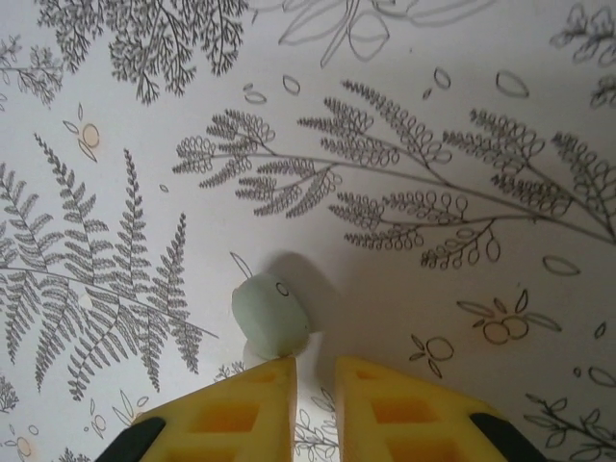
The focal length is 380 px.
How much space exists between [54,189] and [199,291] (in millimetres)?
68

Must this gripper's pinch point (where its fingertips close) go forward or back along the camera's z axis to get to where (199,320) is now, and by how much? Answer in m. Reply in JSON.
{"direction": "forward", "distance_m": 0.020}

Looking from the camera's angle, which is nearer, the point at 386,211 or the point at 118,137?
the point at 386,211

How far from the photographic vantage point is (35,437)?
160 mm

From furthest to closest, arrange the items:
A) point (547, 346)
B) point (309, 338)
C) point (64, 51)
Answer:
1. point (64, 51)
2. point (309, 338)
3. point (547, 346)

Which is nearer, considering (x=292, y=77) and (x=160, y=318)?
(x=292, y=77)

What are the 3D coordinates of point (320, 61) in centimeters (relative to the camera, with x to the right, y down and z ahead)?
(0.2, -3.9, 8.7)

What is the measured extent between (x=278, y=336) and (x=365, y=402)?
31 mm

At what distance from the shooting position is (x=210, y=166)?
0.103m

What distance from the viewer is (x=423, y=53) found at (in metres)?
0.078

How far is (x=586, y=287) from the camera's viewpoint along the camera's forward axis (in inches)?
2.87

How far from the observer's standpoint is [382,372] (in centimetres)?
7.9

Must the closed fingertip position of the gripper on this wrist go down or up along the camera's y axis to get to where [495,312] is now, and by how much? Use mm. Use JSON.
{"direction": "up", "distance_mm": 18}

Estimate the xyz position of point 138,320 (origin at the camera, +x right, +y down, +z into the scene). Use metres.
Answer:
(-0.057, 0.030, 0.124)

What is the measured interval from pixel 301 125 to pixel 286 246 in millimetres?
31

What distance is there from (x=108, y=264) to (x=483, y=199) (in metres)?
0.116

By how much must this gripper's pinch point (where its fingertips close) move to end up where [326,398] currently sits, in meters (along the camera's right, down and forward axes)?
(0.003, 0.009, 0.006)

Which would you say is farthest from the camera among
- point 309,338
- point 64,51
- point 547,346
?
point 64,51

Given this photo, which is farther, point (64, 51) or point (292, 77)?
point (64, 51)

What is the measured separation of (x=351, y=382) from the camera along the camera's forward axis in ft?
0.249

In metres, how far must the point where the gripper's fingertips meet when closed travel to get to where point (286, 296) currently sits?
0.020

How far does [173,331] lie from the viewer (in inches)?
4.64

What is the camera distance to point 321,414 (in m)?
0.101

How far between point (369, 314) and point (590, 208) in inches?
1.99

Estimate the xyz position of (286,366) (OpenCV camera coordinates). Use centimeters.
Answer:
(-0.6, 3.1, 8.5)

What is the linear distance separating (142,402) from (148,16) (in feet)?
0.403

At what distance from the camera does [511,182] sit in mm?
75
